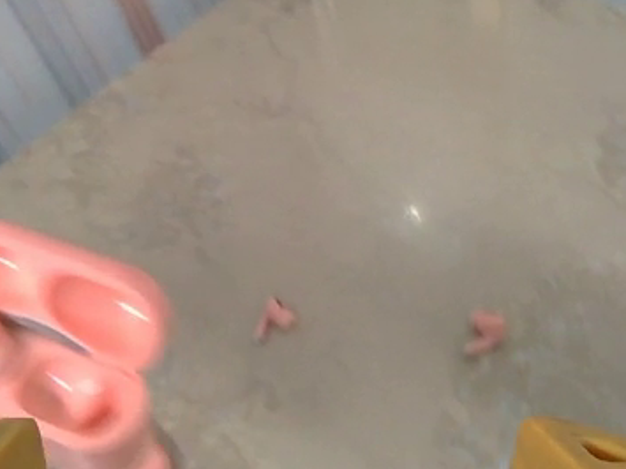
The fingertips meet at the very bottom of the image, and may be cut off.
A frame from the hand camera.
Q: How far are the gripper fingertips from the pink charging case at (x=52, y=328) in millimetres?
A: Roughly 78mm
